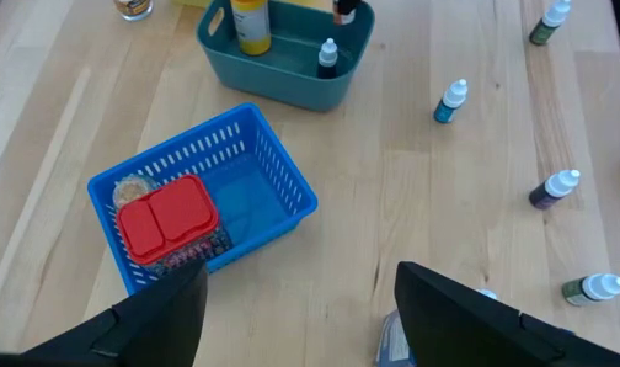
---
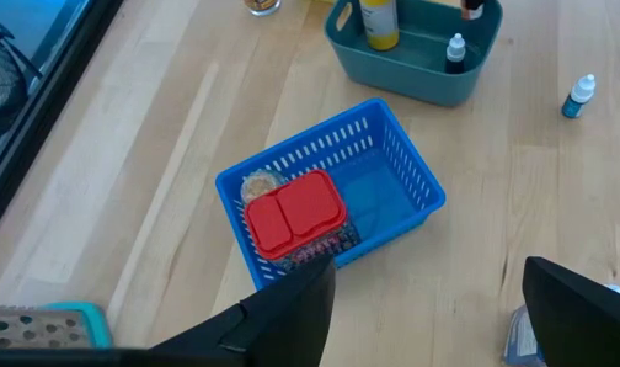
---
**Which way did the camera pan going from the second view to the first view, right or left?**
right

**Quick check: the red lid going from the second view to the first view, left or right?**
left

